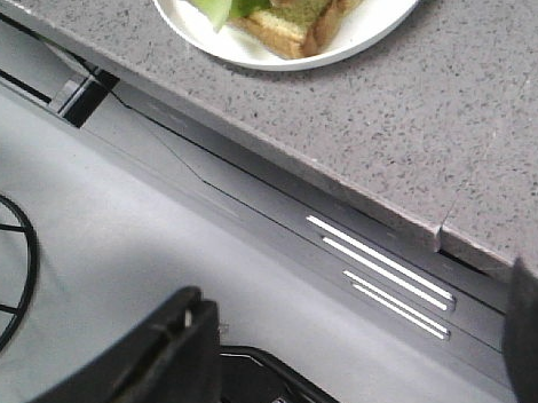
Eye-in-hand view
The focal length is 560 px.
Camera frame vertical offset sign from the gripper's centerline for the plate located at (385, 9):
up
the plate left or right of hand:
right
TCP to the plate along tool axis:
23.7 centimeters
